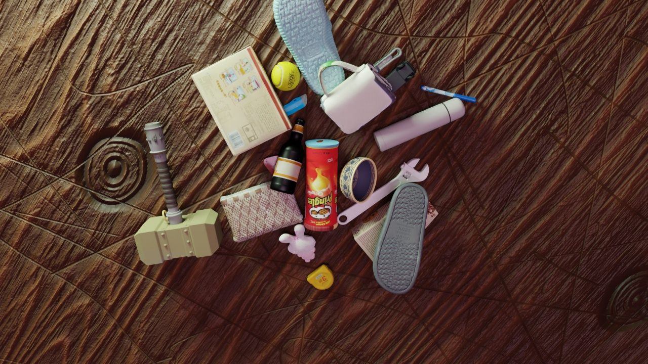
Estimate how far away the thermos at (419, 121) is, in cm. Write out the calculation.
Edges: (376, 143), (464, 105)
Actual size across the line of sight ≈ 23.2 cm
Apparent size = √((464 − 376)² + (143 − 105)²) = 96 px
Focal length ≈ 460 px
Distance from the camera = focal length × actual size / apparent size = 460 × 23.2 / 96 = 111.2 cm
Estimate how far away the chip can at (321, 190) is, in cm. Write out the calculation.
Edges: (321, 138), (320, 231)
Actual size across the line of sight ≈ 22.8 cm
Apparent size = √((321 − 320)² + (231 − 138)²) = 93 px
Distance from the camera = focal length × actual size / apparent size = 460 × 22.8 / 93 = 112.8 cm
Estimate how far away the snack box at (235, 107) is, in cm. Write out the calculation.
Edges: (221, 59), (264, 142)
Actual size across the line of sight ≈ 21.6 cm
Apparent size = √((264 − 221)² + (142 − 59)²) = 93 px
Distance from the camera = focal length × actual size / apparent size = 460 × 21.6 / 93 = 106.8 cm
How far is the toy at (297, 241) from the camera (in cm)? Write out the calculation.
Edges: (284, 233), (308, 262)
Actual size across the line of sight ≈ 9.7 cm
Apparent size = √((308 − 284)² + (262 − 233)²) = 38 px
Distance from the camera = focal length × actual size / apparent size = 460 × 9.7 / 38 = 117.4 cm
